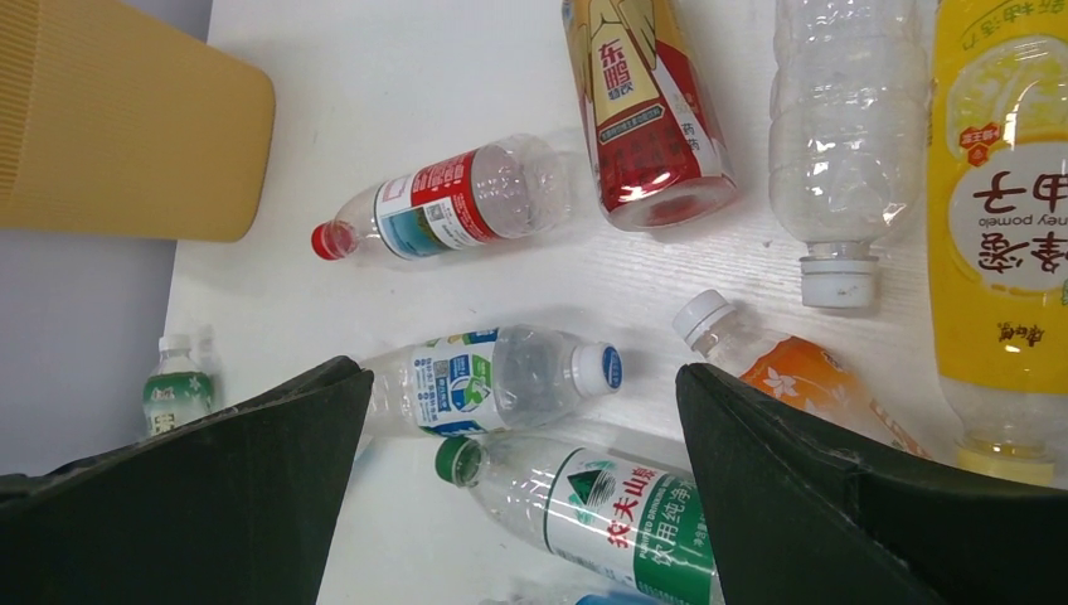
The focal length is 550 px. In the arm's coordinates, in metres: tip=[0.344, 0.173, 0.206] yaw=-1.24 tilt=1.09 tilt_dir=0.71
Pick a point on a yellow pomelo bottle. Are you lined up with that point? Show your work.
Yellow pomelo bottle: pixel (1009, 202)
Spot straight below the gripper: (726, 359)
Error right in the picture ≈ 0.120 m
Error up in the picture ≈ 0.059 m
Picture right, in the arm's axes = (cos(yaw), sin(yaw)) = (cos(-1.24), sin(-1.24)) = (0.325, -0.946)
Picture up, in the arm's axes = (-sin(yaw), cos(yaw)) = (0.946, 0.325)
Move = error right * picture right + error up * picture up = 0.120 * (0.325, -0.946) + 0.059 * (0.946, 0.325) = (0.095, -0.094) m
Goal = tip + move = (0.344, 0.173) + (0.095, -0.094) = (0.439, 0.079) m
Distance to move = sqrt(0.095^2 + (-0.094)^2) = 0.134 m
Lined up (within 0.02 m)? 0.134 >= 0.02, so no
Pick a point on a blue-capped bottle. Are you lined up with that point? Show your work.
Blue-capped bottle: pixel (504, 378)
Spot straight below the gripper: (726, 359)
Error right in the picture ≈ -0.108 m
Error up in the picture ≈ -0.012 m
Picture right, in the arm's axes = (cos(yaw), sin(yaw)) = (cos(-1.24), sin(-1.24)) = (0.325, -0.946)
Picture up, in the arm's axes = (-sin(yaw), cos(yaw)) = (0.946, 0.325)
Move = error right * picture right + error up * picture up = -0.108 * (0.325, -0.946) + (-0.012) * (0.946, 0.325) = (-0.046, 0.098) m
Goal = tip + move = (0.344, 0.173) + (-0.046, 0.098) = (0.298, 0.271) m
Distance to move = sqrt((-0.046)^2 + 0.098^2) = 0.108 m
Lined up (within 0.02 m)? 0.108 >= 0.02, so no
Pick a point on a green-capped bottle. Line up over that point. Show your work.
Green-capped bottle: pixel (592, 504)
Spot straight below the gripper: (726, 359)
Error right in the picture ≈ -0.053 m
Error up in the picture ≈ -0.076 m
Picture right, in the arm's axes = (cos(yaw), sin(yaw)) = (cos(-1.24), sin(-1.24)) = (0.325, -0.946)
Picture up, in the arm's axes = (-sin(yaw), cos(yaw)) = (0.946, 0.325)
Move = error right * picture right + error up * picture up = -0.053 * (0.325, -0.946) + (-0.076) * (0.946, 0.325) = (-0.089, 0.025) m
Goal = tip + move = (0.344, 0.173) + (-0.089, 0.025) = (0.255, 0.198) m
Distance to move = sqrt((-0.089)^2 + 0.025^2) = 0.092 m
Lined up already (within 0.02 m)? 0.092 >= 0.02, so no
